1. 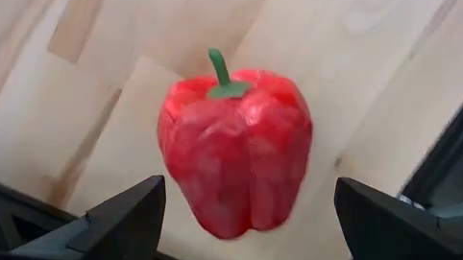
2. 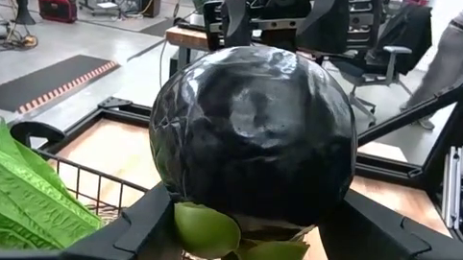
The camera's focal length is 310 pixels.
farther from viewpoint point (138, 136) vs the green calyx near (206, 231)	point (138, 136)
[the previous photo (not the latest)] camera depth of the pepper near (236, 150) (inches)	4.8
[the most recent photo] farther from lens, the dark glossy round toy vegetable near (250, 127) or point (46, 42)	point (46, 42)
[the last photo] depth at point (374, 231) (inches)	2.7
